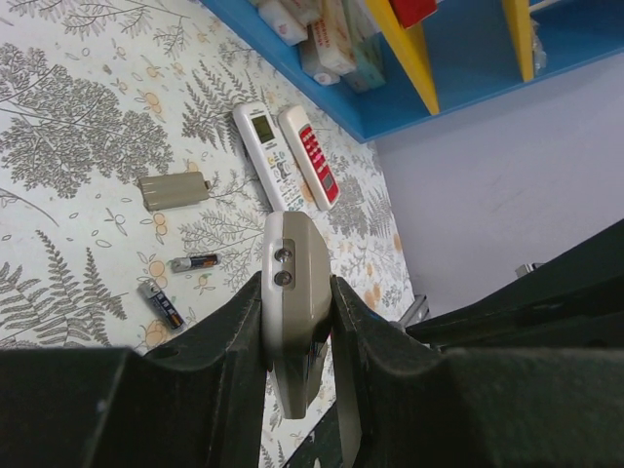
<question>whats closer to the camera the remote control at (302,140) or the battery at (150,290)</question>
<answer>battery</answer>
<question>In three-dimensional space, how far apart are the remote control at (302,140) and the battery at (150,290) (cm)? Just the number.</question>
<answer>27.6</answer>
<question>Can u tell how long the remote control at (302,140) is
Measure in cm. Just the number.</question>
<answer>13.0</answer>
